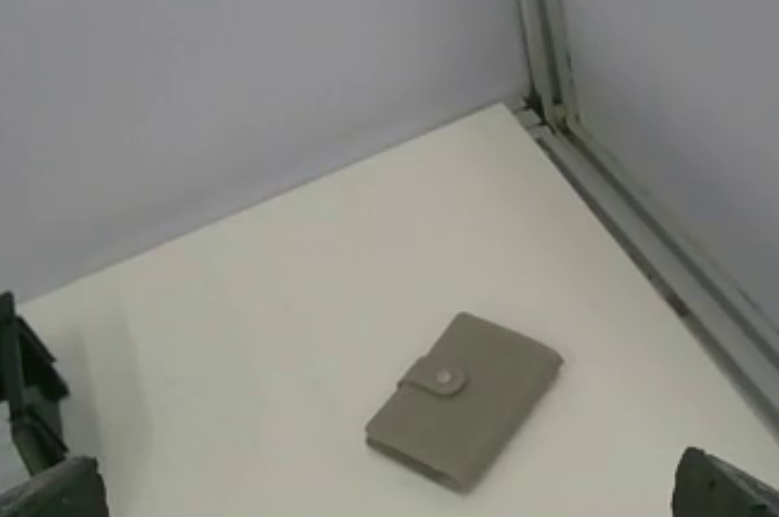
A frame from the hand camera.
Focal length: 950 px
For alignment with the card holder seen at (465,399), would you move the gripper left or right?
Going by the photo, right.
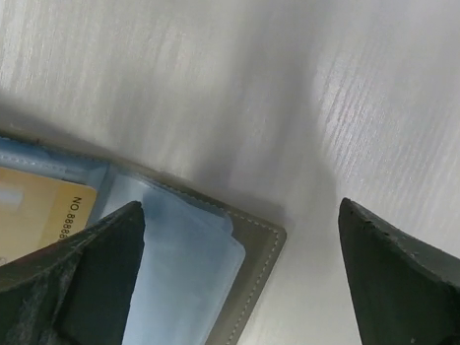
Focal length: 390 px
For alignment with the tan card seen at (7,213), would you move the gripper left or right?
Going by the photo, left.
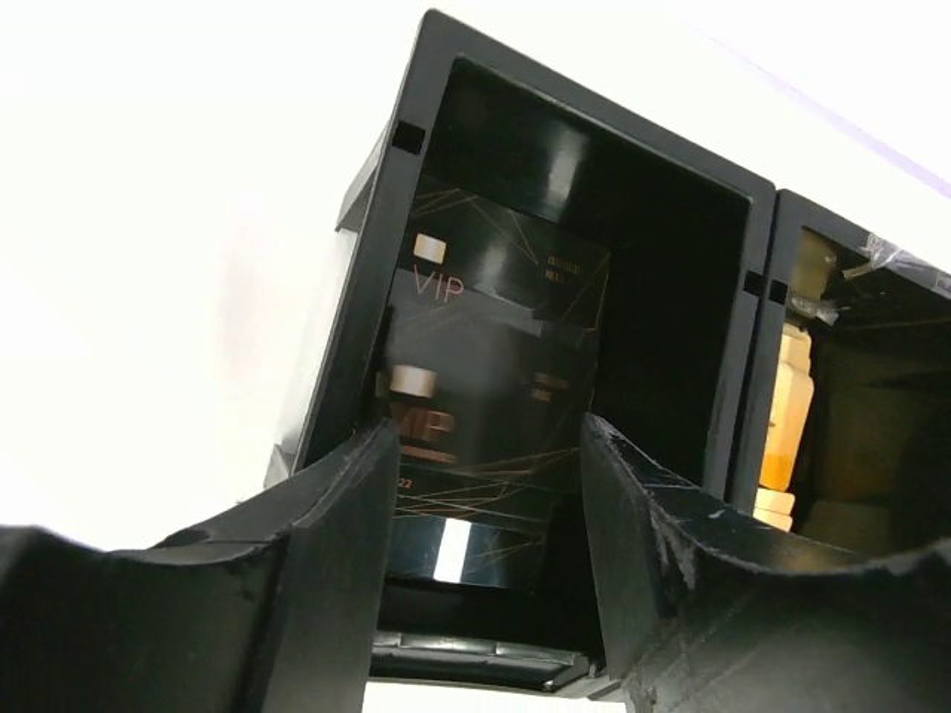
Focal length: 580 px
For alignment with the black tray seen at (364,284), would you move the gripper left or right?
Going by the photo, left.
